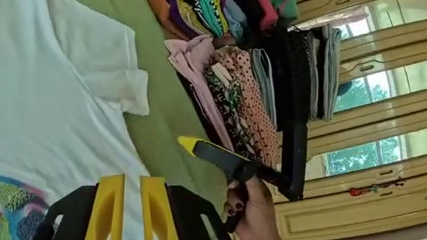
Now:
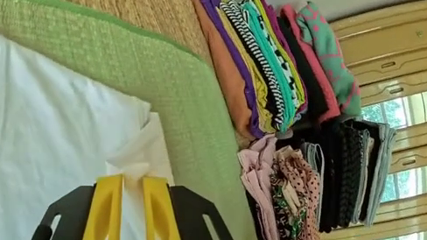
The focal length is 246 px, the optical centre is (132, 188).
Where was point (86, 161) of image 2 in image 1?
[4, 5]
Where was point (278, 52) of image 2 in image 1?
out of view
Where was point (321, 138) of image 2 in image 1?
[264, 43]
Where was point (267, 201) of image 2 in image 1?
[200, 81]
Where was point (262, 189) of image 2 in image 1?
[192, 69]
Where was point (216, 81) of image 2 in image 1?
out of view
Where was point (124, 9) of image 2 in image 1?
out of view
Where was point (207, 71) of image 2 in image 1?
out of view
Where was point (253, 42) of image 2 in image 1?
out of view
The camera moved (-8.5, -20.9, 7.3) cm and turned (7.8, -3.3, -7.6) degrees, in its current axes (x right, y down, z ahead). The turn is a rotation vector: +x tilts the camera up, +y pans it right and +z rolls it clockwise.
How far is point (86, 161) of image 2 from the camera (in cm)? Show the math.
Match in image 1: (4, 5)
Lens distortion: too large to triangulate
Estimated depth: about 22.3 cm
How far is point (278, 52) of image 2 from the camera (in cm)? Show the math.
Match in image 1: out of view, so can't triangulate
Estimated depth: about 48.2 cm
